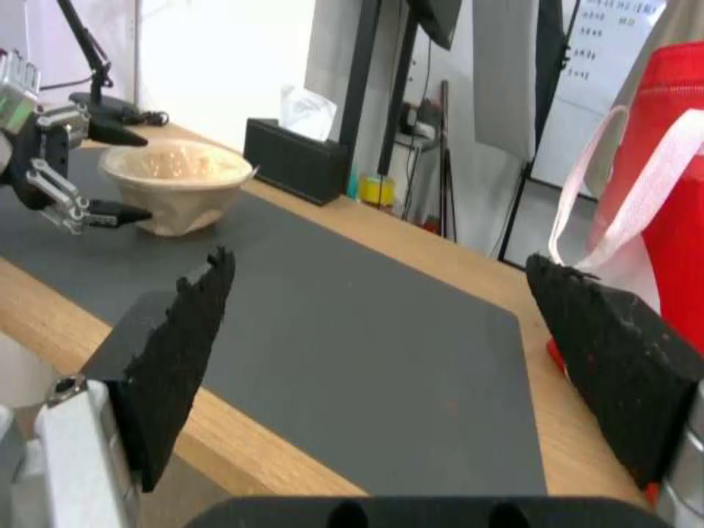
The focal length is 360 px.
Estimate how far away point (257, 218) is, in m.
0.619
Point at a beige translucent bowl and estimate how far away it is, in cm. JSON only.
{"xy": [167, 185], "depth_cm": 40.8}
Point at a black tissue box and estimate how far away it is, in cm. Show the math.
Location: (306, 167)
Edges: (245, 143), (346, 181)
Span in pixels = √((346 − 245)² + (181 − 143)²) = 108 px
Actual span ≈ 24.7 cm
Depth = focal length × actual span / span in pixels = 360 × 24.7 / 108 = 82.3 cm
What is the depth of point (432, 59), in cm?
298.4
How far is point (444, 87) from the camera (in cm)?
291.5
